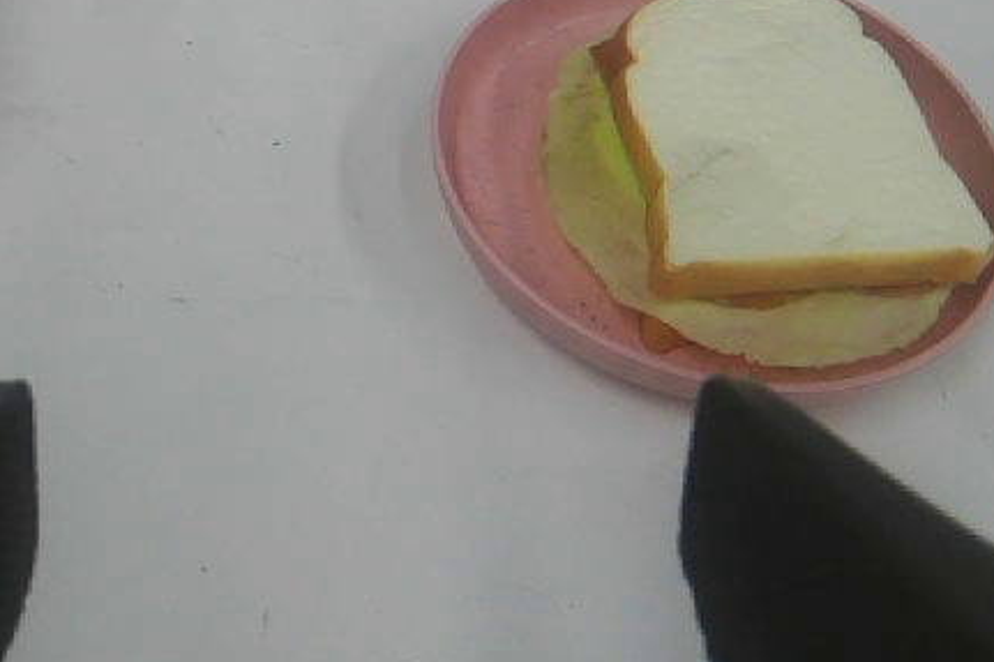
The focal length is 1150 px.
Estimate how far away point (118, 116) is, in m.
0.47
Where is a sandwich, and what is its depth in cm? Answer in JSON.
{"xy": [750, 183], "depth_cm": 38.7}
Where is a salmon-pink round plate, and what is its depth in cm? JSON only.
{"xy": [499, 79], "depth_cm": 47.1}
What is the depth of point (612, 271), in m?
0.40
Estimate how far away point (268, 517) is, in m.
0.36
